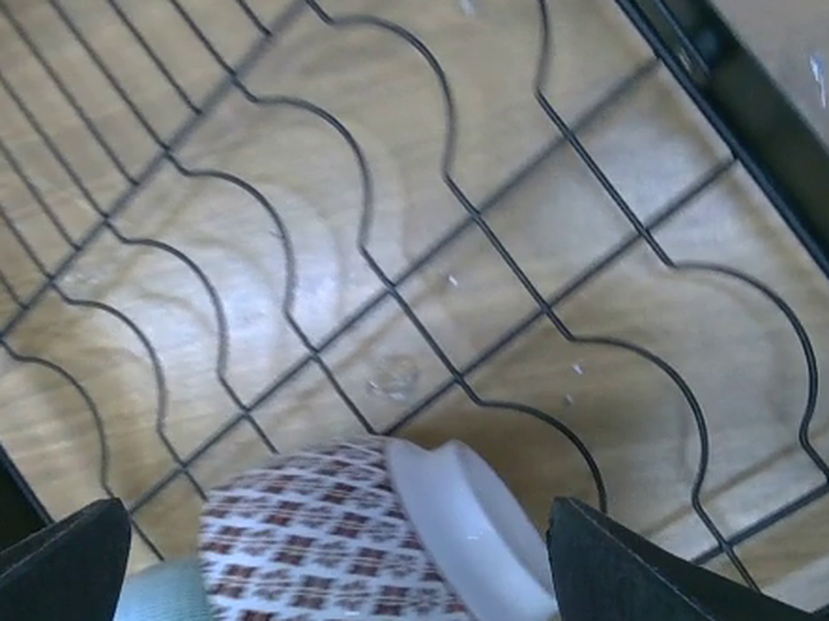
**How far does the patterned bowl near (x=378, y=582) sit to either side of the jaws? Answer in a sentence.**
The TCP must translate sideways to align with the patterned bowl near (x=378, y=582), by 0.009 m right.

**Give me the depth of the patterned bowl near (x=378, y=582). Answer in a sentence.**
In this image, the depth of the patterned bowl near (x=378, y=582) is roughly 0.169 m.

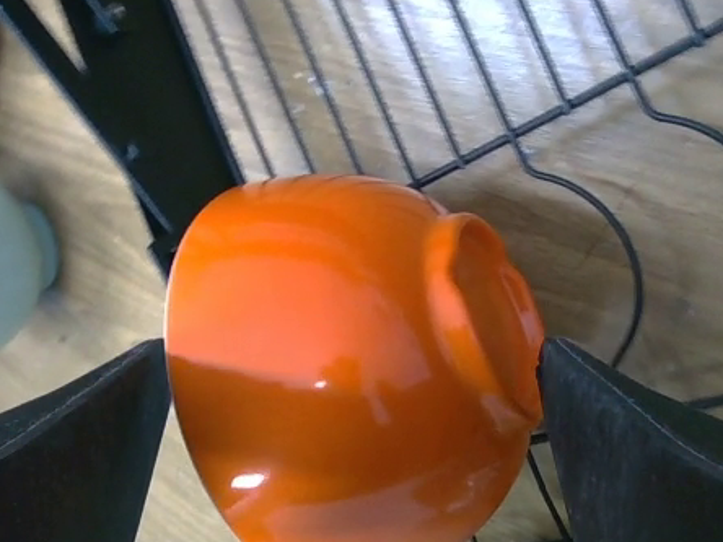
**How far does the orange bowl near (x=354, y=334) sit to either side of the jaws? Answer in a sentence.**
The TCP must translate sideways to align with the orange bowl near (x=354, y=334), by 0.001 m right.

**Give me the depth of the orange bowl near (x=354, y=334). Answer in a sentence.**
In this image, the depth of the orange bowl near (x=354, y=334) is roughly 0.131 m.

